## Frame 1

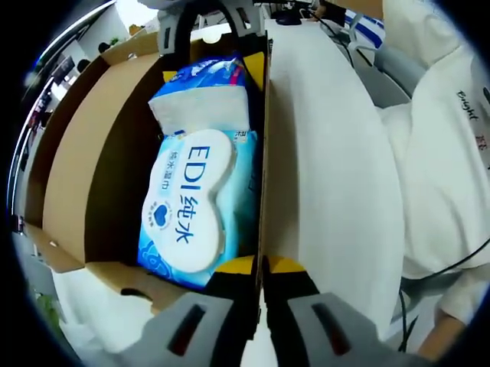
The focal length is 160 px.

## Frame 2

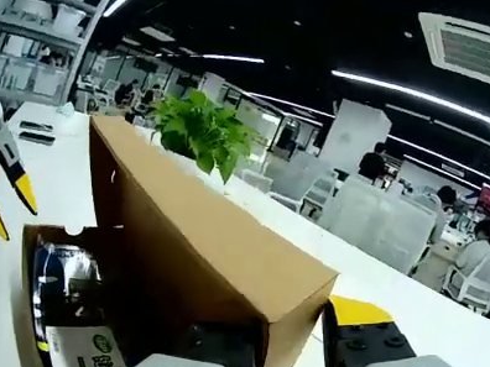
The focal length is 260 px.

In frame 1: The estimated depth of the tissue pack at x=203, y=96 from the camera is 4.2 inches.
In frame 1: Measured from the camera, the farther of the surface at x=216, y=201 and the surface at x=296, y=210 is the surface at x=296, y=210.
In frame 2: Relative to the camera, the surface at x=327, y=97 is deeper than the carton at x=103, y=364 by 187.2 inches.
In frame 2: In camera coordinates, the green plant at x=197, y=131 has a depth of 29.0 inches.
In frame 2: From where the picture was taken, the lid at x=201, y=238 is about 3.9 inches away.
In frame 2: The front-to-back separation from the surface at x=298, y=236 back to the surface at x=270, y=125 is 171.9 inches.
